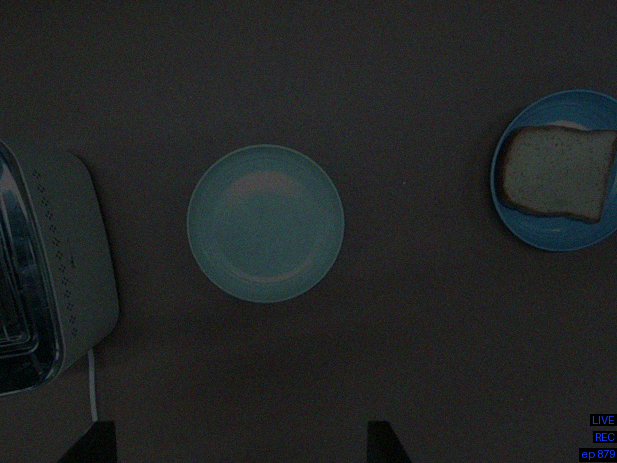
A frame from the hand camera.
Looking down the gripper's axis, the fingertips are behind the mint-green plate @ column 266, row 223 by 0.402 meters.
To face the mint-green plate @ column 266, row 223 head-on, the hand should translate 0.004 meters to the right and 0.086 meters up.
